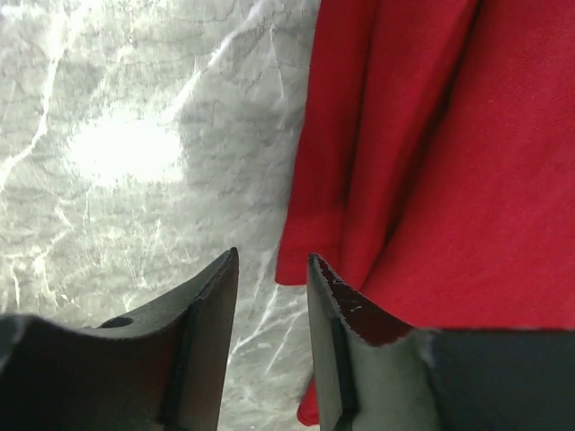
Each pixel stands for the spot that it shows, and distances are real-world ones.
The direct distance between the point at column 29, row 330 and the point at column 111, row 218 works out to 6 inches.
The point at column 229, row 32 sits 5 inches from the camera.
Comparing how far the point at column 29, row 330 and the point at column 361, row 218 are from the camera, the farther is the point at column 361, row 218.
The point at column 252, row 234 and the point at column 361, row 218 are 2 inches apart.
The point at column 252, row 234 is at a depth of 7 inches.
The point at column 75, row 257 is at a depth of 7 inches.
